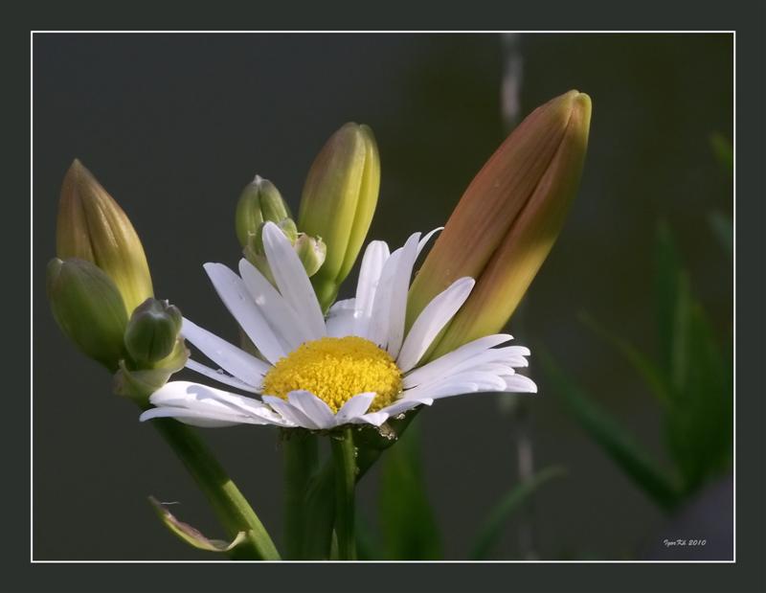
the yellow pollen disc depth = 25.3 cm
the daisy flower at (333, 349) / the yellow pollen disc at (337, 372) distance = 0.6 cm
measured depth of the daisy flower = 25.8 cm
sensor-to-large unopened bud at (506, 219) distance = 25.5 cm
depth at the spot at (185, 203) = 36.3 cm
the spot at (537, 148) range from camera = 25.4 cm
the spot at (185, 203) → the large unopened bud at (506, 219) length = 12.7 cm
